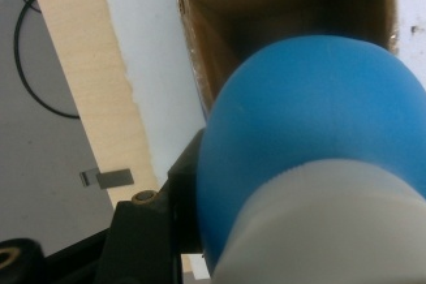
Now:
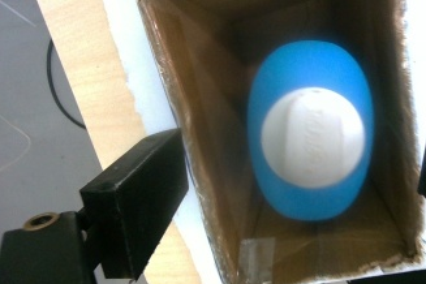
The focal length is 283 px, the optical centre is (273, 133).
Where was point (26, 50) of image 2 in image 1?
out of view
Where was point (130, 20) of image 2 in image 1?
[132, 13]
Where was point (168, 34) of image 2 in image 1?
[200, 43]
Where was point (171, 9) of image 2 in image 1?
[201, 20]
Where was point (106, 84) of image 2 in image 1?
[102, 73]
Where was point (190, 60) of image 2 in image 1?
[213, 64]
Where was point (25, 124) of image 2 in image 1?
out of view
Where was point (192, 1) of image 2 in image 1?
[211, 10]
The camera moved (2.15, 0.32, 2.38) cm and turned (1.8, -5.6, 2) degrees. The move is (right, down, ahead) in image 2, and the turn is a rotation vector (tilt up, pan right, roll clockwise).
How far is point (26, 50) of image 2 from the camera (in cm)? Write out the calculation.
Same point in image 1: out of view, so can't triangulate
Depth by eye ≈ 86.9 cm
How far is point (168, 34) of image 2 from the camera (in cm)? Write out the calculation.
Same point in image 1: (200, 43)
Lens distortion: small
With the camera's turn undone = (200, 43) rotated by (-1.8, 5.6, -2) degrees = (227, 56)
Shift in x = 227 - 168 = 59 px
Pixels from centre = 227 - 273 = -46 px
Depth = (focal length × move right - pixels from centre × move ahead) / shift = (283 × 2.15 - (-46) × 2.38) / 59 = (608.45 - (-109.48)) / 59 = 717.93 / 59 = 12.2 cm
